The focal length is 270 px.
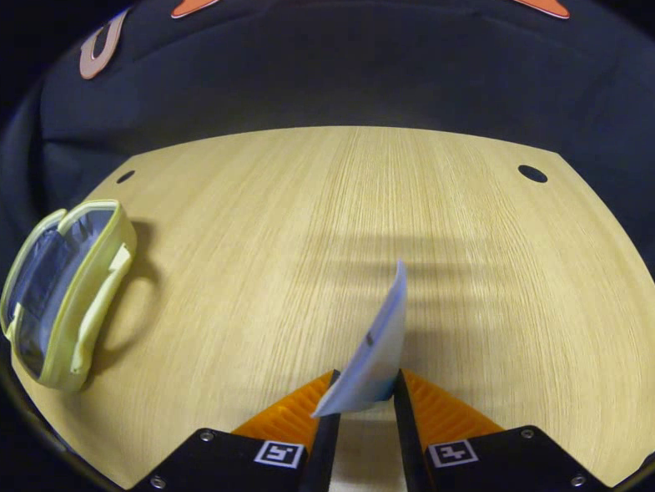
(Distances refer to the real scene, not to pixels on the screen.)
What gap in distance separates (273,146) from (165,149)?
341 mm

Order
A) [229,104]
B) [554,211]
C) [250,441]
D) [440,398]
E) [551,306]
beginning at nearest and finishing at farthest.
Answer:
[250,441] < [440,398] < [551,306] < [554,211] < [229,104]

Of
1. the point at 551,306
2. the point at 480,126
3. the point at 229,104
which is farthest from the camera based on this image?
the point at 229,104

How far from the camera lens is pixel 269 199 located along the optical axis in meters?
0.32

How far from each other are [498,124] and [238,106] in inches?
19.83

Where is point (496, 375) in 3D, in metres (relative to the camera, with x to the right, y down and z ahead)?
(0.117, 0.104, 0.142)

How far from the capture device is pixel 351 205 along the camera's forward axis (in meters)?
0.29

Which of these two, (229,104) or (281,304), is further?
(229,104)

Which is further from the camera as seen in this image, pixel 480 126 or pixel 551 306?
pixel 480 126

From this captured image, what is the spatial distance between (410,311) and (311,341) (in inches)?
3.11

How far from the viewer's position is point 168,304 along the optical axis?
0.23 meters

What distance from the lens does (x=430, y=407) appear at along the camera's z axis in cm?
9.0

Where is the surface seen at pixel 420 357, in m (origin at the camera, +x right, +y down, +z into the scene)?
(0.063, 0.089, 0.165)

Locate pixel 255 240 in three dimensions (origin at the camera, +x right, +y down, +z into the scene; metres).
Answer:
(-0.075, -0.006, 0.272)

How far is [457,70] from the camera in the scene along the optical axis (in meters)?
0.31

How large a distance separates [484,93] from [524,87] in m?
0.08

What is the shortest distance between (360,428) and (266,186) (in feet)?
1.05

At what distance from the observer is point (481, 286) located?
0.648 feet

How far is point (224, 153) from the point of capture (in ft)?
1.49

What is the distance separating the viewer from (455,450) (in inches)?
2.06

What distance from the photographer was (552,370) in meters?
0.13

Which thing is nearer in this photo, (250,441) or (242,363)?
(250,441)

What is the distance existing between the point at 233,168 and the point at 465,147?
38.3 centimetres
